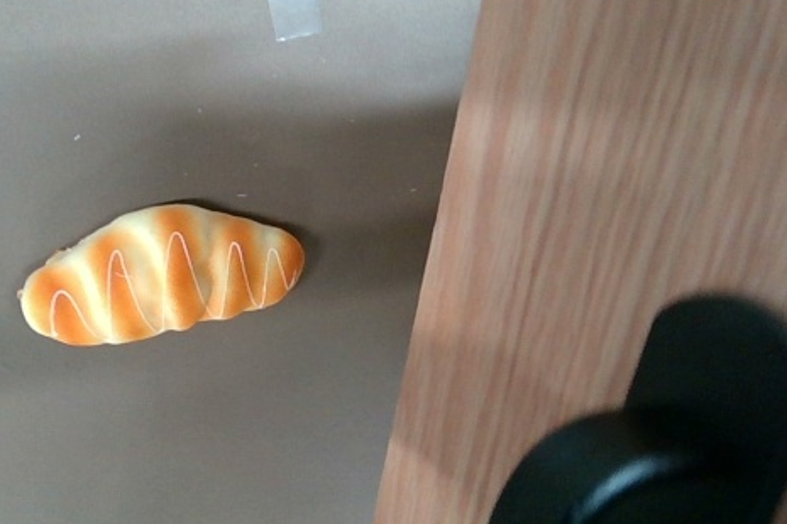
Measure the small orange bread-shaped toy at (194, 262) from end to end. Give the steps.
Real span ≈ 13.4 cm
Opposite edges: (20, 302), (295, 239)
Apparent span = √((295 - 20)² + (302 - 239)²) = 282 px
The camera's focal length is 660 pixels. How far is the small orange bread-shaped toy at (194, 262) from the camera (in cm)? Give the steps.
Distance from the camera = focal length · real span / apparent span = 660 · 13.4 / 282 = 31.4 cm
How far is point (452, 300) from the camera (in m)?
0.175
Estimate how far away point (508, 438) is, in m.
0.154
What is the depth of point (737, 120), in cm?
10.6
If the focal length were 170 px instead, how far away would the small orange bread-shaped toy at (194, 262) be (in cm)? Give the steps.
Distance from the camera = focal length · real span / apparent span = 170 · 13.4 / 282 = 8.1 cm
